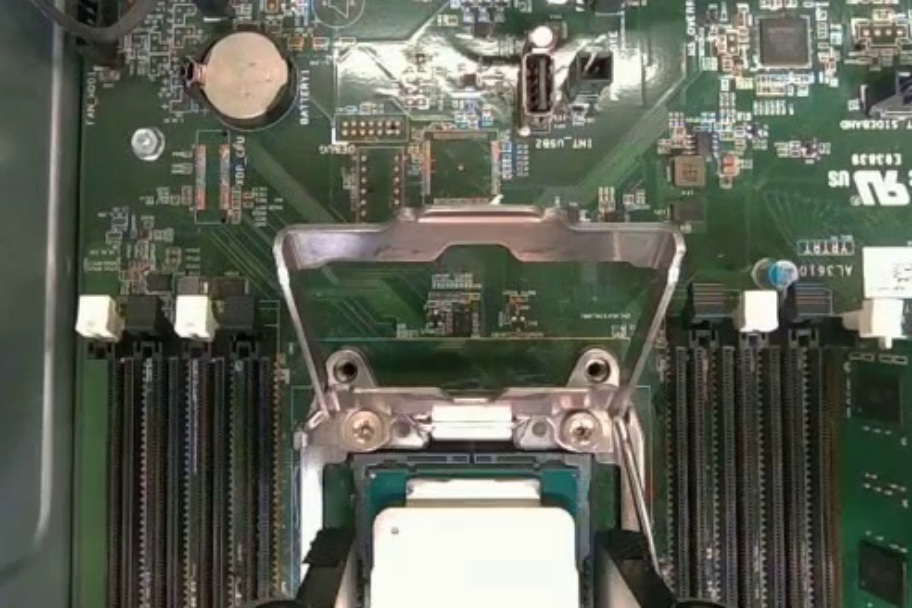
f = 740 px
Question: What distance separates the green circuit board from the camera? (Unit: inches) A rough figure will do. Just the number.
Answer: 7

